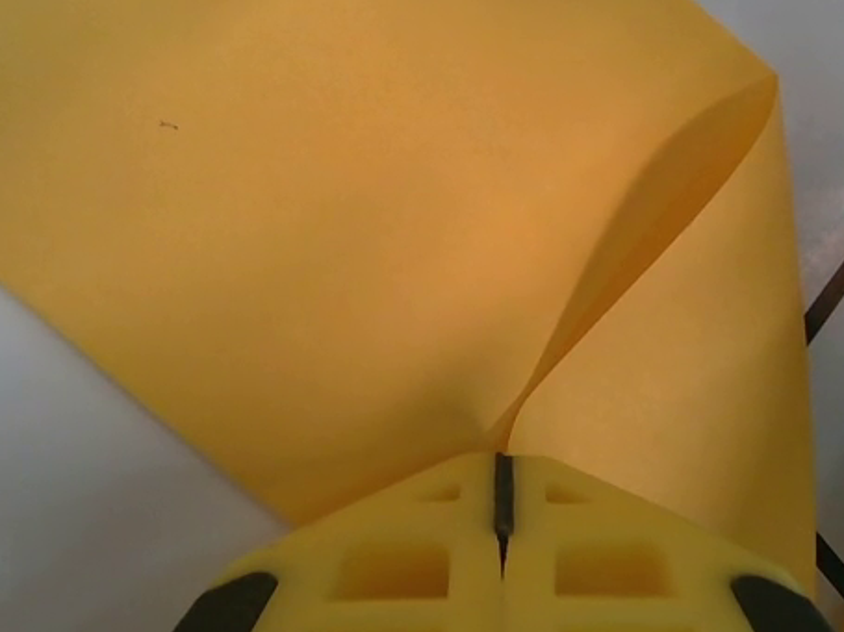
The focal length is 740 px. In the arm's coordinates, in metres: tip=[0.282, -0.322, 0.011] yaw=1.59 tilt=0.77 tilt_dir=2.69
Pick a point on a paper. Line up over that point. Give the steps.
Paper: at (297, 97)
Going straight down, the gripper lands at: (495, 490)
Error right in the picture: about -0.028 m
Error up in the picture: about 0.051 m
Picture right, in the arm's axes = (cos(yaw), sin(yaw)) = (cos(1.59), sin(1.59)) = (-0.019, 1.000)
Picture up, in the arm's axes = (-sin(yaw), cos(yaw)) = (-1.000, -0.019)
Move = error right * picture right + error up * picture up = -0.028 * (-0.019, 1.000) + 0.051 * (-1.000, -0.019) = (-0.050, -0.029) m
Target = tip + move = (0.282, -0.322) + (-0.050, -0.029) = (0.232, -0.351) m
Length of the move = sqrt((-0.050)^2 + (-0.029)^2) = 0.058 m
Lined up before the move (within 0.02 m)? 0.058 >= 0.02, so no
